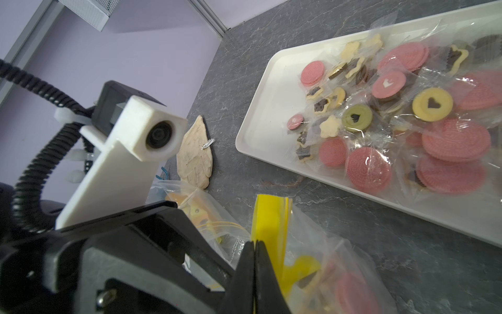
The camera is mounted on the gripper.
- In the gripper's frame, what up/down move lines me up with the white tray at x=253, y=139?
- down: 5.2 centimetres
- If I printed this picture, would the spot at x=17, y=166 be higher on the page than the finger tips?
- yes
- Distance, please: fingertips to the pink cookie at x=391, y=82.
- 21.6 centimetres
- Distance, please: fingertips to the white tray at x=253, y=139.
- 28.1 centimetres
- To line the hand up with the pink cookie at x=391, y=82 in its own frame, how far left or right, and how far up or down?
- right: 15.0 centimetres; up: 6.6 centimetres
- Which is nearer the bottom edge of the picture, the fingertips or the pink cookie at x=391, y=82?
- the fingertips
